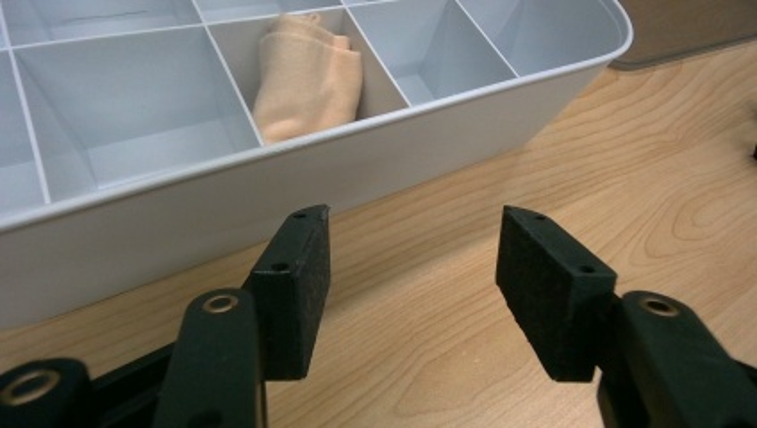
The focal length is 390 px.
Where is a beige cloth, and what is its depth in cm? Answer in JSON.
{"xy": [311, 66], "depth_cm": 15.9}
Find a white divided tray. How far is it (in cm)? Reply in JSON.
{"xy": [149, 186], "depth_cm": 9.5}
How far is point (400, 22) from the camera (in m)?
0.199
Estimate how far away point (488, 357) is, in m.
0.176
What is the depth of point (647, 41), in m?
0.331
